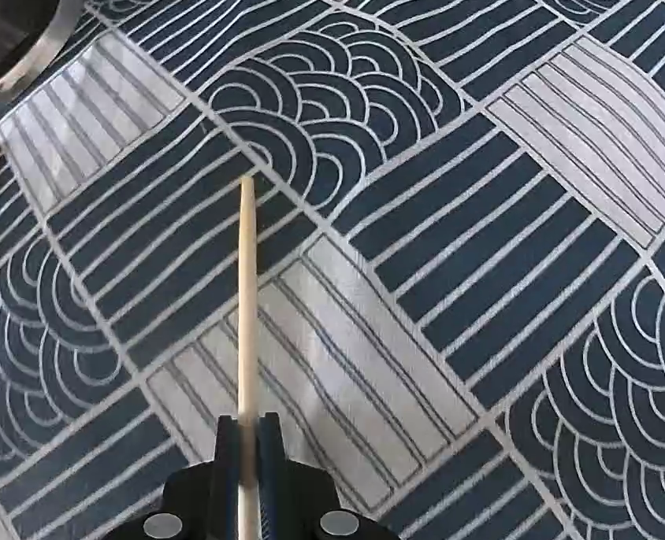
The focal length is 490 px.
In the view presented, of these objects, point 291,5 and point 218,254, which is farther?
point 291,5

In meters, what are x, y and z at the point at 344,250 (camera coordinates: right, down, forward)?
(0.004, -0.006, 0.146)

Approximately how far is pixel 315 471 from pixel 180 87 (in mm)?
149

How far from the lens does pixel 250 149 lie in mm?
161

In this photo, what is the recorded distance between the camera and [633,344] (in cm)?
12.9

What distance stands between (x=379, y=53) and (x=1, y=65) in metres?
0.173

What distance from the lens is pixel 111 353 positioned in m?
0.141

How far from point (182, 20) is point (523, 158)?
0.503 ft

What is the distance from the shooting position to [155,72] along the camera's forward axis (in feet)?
0.591

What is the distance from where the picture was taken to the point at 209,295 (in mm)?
145

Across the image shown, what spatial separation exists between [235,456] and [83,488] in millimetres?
69

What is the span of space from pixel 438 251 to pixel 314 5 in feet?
0.391

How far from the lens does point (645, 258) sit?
137mm

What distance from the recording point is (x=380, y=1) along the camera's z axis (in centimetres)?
18.1

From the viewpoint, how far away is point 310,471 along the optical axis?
97 mm

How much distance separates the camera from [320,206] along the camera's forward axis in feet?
0.497

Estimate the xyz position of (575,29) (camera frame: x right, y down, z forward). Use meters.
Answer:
(0.109, -0.103, 0.172)

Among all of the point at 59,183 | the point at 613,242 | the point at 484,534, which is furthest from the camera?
the point at 59,183

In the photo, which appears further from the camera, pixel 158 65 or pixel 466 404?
pixel 158 65

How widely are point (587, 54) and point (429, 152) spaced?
92 millimetres

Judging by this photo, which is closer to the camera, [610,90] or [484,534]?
[484,534]

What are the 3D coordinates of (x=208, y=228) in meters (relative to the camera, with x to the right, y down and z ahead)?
(-0.040, -0.014, 0.152)

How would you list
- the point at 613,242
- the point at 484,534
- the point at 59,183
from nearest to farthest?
the point at 484,534, the point at 613,242, the point at 59,183
